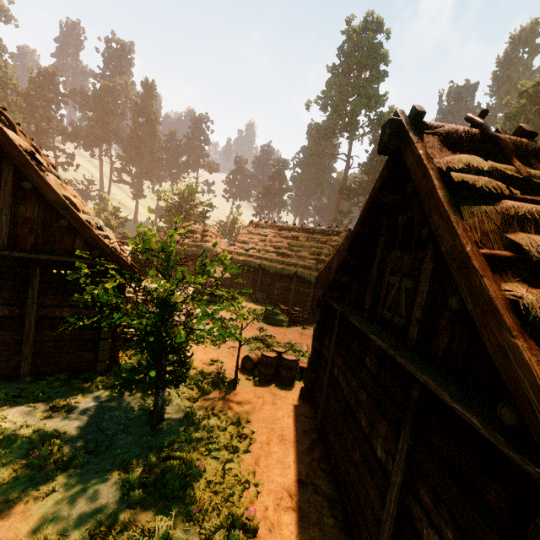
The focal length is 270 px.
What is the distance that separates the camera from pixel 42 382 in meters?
7.84

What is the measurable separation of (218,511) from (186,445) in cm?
168

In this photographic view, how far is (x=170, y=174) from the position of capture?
6644 cm

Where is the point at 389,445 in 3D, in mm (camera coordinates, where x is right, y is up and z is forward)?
(1862, -2731, 4211)

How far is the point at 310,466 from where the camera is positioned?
653 centimetres

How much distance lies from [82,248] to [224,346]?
7365mm

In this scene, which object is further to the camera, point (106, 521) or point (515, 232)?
point (106, 521)

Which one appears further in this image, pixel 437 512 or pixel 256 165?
pixel 256 165

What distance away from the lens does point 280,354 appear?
10.9 metres

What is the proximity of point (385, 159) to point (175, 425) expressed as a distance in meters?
57.3

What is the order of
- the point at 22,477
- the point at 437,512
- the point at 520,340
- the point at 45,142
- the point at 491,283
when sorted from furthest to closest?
the point at 45,142
the point at 22,477
the point at 437,512
the point at 491,283
the point at 520,340

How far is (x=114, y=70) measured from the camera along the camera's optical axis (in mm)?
63938

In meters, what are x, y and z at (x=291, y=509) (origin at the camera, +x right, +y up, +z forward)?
(0.43, -4.74, 5.36)

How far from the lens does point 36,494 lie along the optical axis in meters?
4.88

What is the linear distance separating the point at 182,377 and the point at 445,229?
6681mm

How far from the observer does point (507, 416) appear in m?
2.22

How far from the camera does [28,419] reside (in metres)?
6.39

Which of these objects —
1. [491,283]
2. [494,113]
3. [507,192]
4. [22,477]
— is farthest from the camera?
[494,113]

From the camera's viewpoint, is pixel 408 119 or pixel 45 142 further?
pixel 45 142

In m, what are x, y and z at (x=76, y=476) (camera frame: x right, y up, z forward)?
(-3.87, -4.12, 5.40)

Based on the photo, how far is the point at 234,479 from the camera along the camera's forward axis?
19.0 feet

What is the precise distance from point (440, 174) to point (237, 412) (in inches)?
310

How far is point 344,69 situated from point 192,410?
68238 mm
